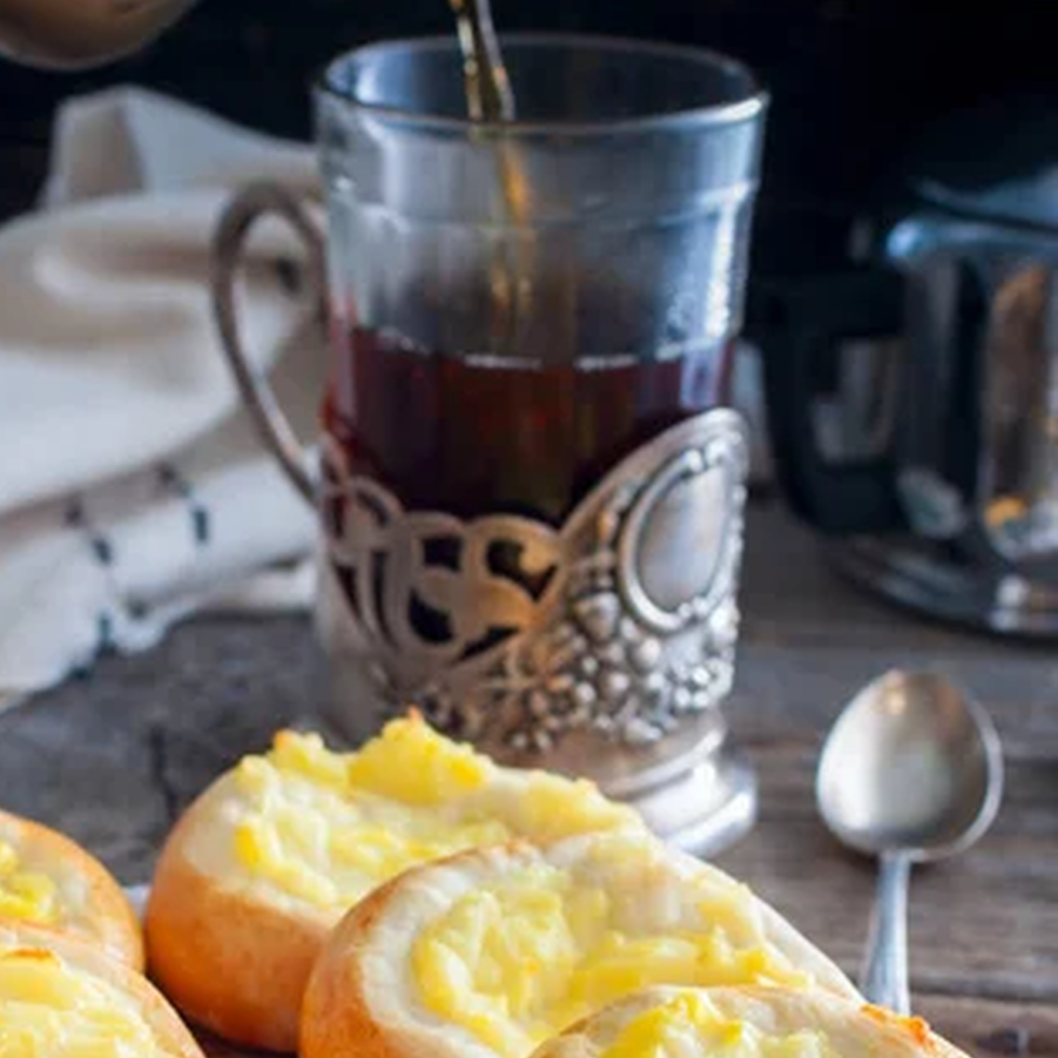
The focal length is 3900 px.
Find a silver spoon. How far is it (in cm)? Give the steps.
Location: (908, 800)
Edges: (881, 1002), (924, 675)
Span in the image = sqrt((924 - 881)^2 + (1002 - 675)^2) = 330 px
True span: about 5.7 cm
Depth = focal length * true span / span in the image = 3900 * 5.7 / 330 = 67.4 cm
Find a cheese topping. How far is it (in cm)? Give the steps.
Location: (392, 810)
Edges: (237, 823), (628, 810)
Span in the image = sqrt((628 - 237)^2 + (823 - 810)^2) = 391 px
True span: about 5.8 cm
Depth = focal length * true span / span in the image = 3900 * 5.8 / 391 = 57.9 cm
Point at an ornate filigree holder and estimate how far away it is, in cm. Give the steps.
Location: (557, 628)
Edges: (321, 584), (732, 658)
Span in the image = sqrt((732 - 321)^2 + (658 - 584)^2) = 418 px
True span: about 7.0 cm
Depth = focal length * true span / span in the image = 3900 * 7.0 / 418 = 65.3 cm
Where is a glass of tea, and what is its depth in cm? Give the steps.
Location: (534, 406)
Edges: (507, 42), (567, 769)
Span in the image = sqrt((567 - 507)^2 + (769 - 42)^2) = 729 px
True span: about 12.0 cm
Depth = focal length * true span / span in the image = 3900 * 12.0 / 729 = 64.2 cm
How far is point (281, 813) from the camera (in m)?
0.579
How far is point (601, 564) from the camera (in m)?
0.641
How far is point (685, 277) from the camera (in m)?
0.634
